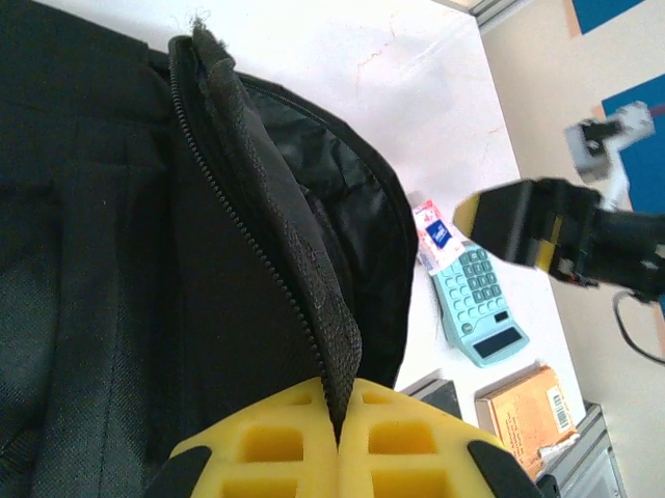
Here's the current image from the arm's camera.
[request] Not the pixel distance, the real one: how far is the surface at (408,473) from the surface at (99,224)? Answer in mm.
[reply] 253 mm
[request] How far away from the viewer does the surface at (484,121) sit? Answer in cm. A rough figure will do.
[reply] 66 cm
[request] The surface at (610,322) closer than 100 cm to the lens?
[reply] Yes
